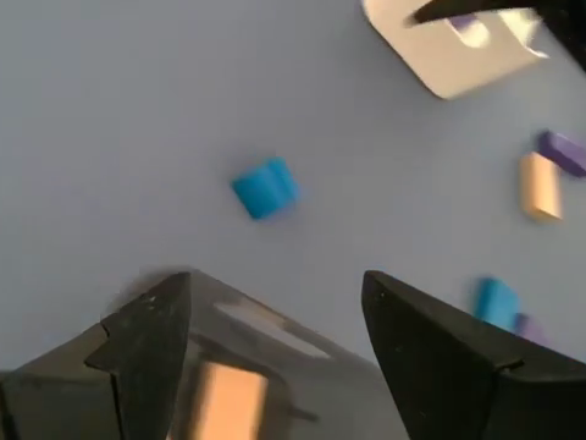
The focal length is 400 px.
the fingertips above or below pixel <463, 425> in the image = Above
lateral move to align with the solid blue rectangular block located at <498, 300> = 7.6 inches right
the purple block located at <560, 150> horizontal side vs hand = Right
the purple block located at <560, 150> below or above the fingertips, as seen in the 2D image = Above
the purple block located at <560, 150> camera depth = 15.9 inches
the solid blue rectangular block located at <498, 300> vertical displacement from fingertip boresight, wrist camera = 4.2 inches down
